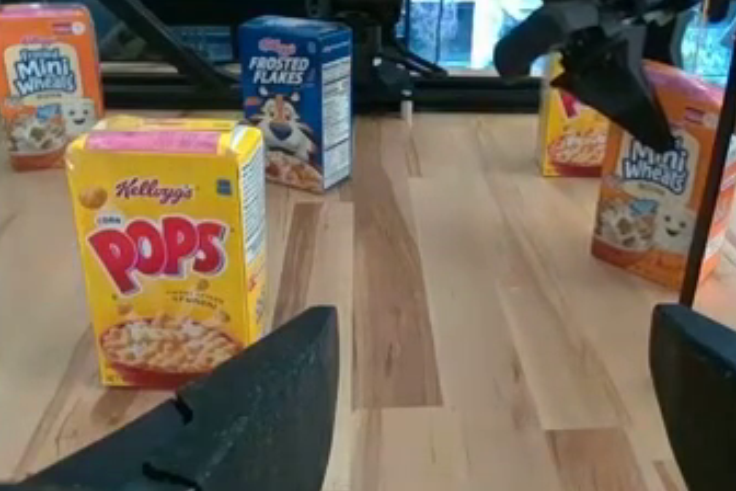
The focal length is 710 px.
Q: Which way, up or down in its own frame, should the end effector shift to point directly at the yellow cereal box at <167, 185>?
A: Down.
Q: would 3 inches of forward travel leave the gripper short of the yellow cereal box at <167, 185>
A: Yes.
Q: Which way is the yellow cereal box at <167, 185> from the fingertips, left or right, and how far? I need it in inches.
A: Left: 4.9 inches.
